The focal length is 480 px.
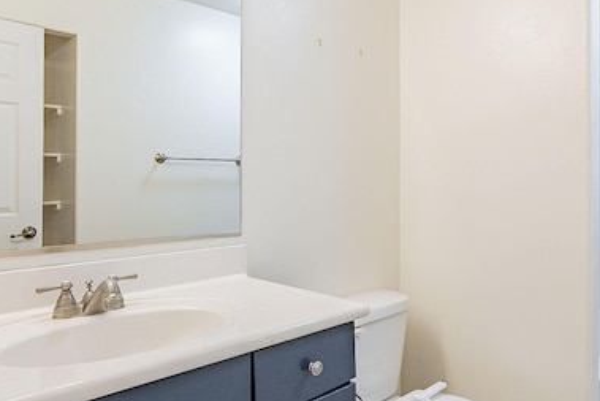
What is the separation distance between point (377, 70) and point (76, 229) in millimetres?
1280

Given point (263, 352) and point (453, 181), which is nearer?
point (263, 352)

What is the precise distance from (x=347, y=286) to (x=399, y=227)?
399 mm

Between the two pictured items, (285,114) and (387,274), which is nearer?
(285,114)

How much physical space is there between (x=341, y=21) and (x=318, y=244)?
881mm

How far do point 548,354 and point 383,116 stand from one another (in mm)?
1138

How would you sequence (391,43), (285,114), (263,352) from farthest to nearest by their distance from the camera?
(391,43) → (285,114) → (263,352)

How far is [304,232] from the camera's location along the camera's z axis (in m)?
1.77

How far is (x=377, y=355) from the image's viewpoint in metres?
1.76

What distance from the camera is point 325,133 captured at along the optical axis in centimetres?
182

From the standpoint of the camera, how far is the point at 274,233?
169cm

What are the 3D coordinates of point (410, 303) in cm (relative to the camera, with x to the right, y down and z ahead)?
(50, 46, 210)

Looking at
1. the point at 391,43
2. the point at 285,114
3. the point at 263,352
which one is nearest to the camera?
the point at 263,352

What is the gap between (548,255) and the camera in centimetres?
160

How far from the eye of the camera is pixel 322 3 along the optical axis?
1.80 m

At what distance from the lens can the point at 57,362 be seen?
1.13 meters

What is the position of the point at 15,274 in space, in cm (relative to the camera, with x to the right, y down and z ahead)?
(-65, 17, 124)

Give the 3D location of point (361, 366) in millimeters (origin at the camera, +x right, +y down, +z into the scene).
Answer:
(227, 587, 1697)

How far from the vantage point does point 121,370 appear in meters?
0.83

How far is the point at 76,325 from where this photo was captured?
1.17m

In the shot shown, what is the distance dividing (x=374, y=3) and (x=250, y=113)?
806 millimetres

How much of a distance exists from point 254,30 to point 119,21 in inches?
16.1

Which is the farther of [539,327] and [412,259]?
[412,259]
